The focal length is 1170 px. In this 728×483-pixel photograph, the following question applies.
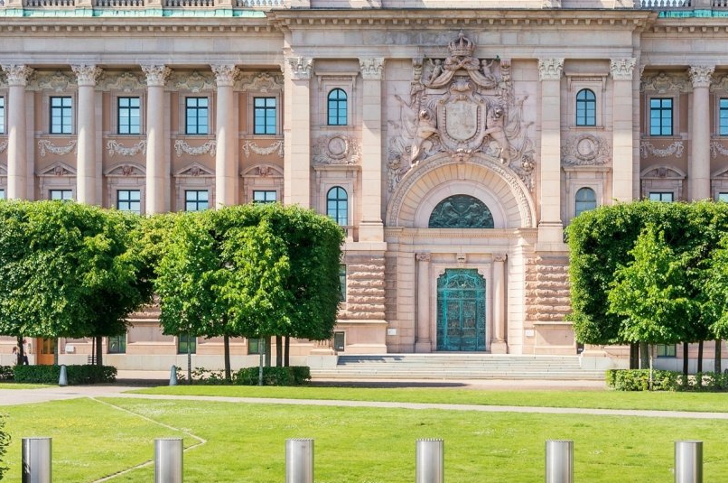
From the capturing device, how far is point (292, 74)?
6811 cm

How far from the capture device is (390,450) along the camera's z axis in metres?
27.3

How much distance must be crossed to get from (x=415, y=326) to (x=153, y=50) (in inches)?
909

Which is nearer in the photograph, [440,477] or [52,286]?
[440,477]

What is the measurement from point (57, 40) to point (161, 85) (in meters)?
6.77

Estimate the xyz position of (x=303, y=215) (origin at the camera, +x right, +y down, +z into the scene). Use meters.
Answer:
(-2.82, -1.26, 56.06)

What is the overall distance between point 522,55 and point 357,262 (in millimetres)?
15210

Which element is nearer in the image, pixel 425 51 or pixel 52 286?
pixel 52 286

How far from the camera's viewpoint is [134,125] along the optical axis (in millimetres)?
73963

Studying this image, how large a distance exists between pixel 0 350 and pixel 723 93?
148 feet

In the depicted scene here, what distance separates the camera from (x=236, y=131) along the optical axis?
7230 cm

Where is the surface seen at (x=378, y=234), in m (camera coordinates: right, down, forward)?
(0.87, -0.42, 66.82)

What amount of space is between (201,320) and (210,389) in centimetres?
786

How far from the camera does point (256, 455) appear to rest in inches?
1041

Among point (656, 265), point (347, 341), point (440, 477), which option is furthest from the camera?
point (347, 341)

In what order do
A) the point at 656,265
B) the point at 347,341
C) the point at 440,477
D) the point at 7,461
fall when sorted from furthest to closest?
the point at 347,341 → the point at 656,265 → the point at 7,461 → the point at 440,477

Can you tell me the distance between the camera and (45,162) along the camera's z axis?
243 feet

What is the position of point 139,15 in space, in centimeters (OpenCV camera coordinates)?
(-1342, -1358, 7128)

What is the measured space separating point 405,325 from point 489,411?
31.1m

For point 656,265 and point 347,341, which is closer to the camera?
point 656,265

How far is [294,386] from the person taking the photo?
1930 inches

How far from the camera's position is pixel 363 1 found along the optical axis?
67.2 metres

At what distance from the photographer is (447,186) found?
2692 inches
